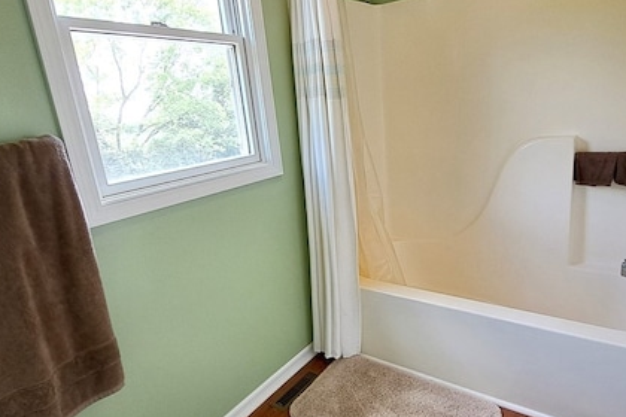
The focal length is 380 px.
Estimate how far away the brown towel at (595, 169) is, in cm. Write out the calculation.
Edge pixels: (573, 169), (615, 169)
Physical span ≈ 21.0 cm
Apparent span = 615 − 573 = 42 px
Depth = focal length × physical span / apparent span = 380 × 21.0 / 42 = 190.0 cm
